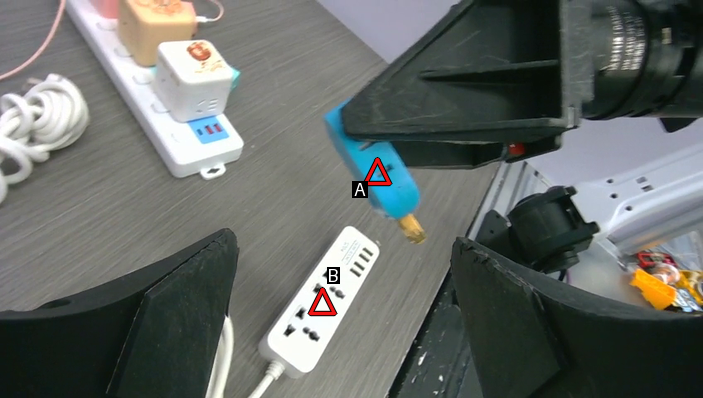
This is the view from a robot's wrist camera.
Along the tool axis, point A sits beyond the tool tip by 0.02 m.
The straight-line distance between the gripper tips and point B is 0.21 m.
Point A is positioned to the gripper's right.
